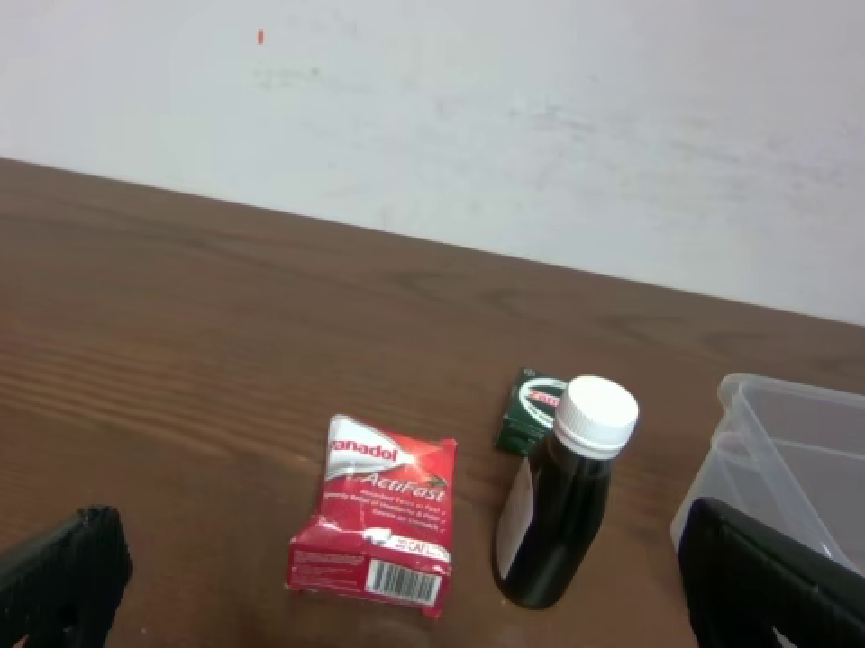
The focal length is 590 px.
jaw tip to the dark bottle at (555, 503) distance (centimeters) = 17
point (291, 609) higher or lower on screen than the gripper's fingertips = lower
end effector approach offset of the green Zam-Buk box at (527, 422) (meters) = 0.22
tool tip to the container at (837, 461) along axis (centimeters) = 16
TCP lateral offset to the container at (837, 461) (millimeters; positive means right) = 219
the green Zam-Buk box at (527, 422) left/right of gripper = right
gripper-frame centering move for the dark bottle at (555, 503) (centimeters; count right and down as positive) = (7, 10)
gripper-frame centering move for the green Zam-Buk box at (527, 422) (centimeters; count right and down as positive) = (8, 13)
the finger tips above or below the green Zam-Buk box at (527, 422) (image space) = below
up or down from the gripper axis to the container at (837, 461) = down
